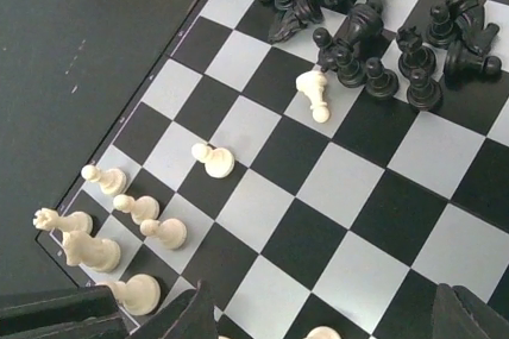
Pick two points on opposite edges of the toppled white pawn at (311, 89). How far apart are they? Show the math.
Actual size ~ 2.3 cm
Edge pixels: (310, 72), (315, 120)
Size in the image = sqrt((315 - 310)**2 + (120 - 72)**2) = 48 px
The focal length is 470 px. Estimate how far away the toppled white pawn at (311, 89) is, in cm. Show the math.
Depth = focal length * actual size / size in the image = 470 * 2.3 / 48 = 22.5 cm
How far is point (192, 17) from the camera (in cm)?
29.3
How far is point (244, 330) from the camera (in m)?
0.208
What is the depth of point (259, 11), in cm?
27.3
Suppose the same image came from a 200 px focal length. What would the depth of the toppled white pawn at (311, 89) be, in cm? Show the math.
Depth = focal length * actual size / size in the image = 200 * 2.3 / 48 = 9.6 cm
